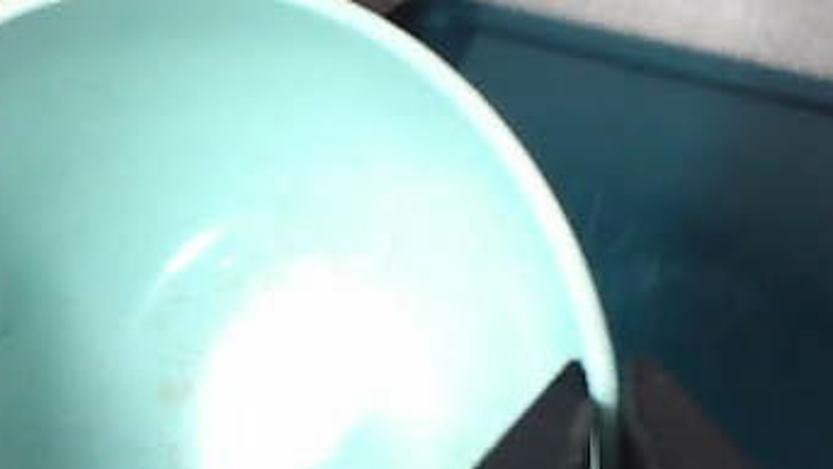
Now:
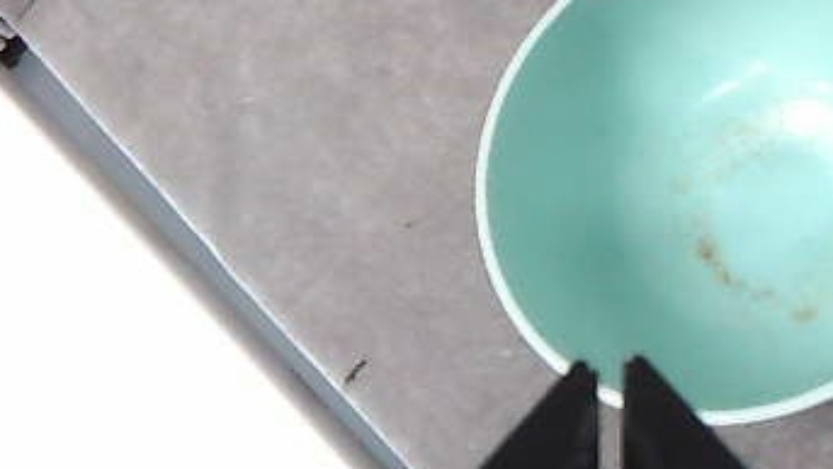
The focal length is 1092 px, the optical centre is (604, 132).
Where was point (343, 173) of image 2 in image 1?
out of view
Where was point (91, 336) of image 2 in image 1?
out of view
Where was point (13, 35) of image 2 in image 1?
out of view
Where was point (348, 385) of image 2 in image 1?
out of view
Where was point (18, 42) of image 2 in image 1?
out of view
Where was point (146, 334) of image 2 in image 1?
out of view
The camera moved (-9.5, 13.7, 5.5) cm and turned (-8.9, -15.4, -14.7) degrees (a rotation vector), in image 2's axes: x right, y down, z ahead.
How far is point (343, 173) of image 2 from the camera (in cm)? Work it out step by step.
Match in image 1: out of view, so can't triangulate
Depth: about 34.9 cm
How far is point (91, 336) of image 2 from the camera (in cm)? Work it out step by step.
Match in image 1: out of view, so can't triangulate
Depth: about 36.2 cm
